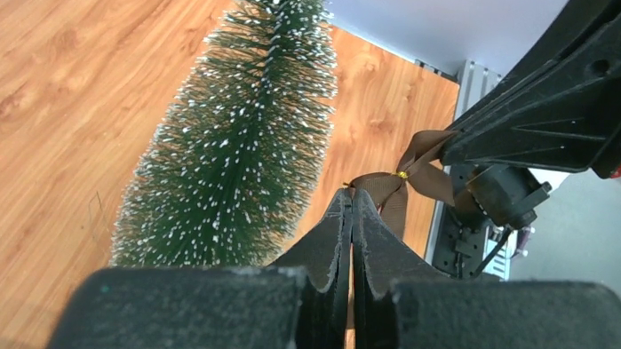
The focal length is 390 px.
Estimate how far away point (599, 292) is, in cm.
3.3
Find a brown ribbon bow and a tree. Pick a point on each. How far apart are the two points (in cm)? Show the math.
Brown ribbon bow: pixel (383, 184), depth ≈ 16.4 cm
Tree: pixel (226, 175), depth ≈ 18.7 cm
Difference across the image ≈ 7.5 cm
Depth difference = 18.7 − 16.4 = 2.3 cm
Distance = √(difference across the image² + depth difference²) = √(7.5² + 2.3²) = 7.8 cm
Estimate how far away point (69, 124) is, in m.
0.467
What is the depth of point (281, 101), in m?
0.184
